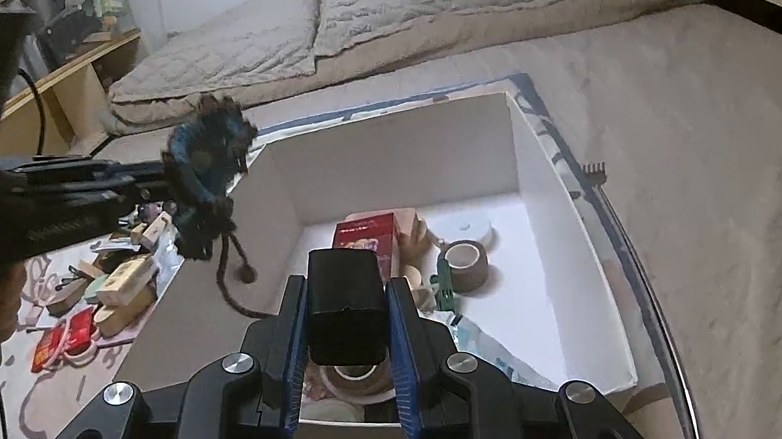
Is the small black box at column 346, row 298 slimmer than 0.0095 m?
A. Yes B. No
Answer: B.
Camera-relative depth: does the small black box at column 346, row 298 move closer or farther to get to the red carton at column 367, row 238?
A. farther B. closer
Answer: A.
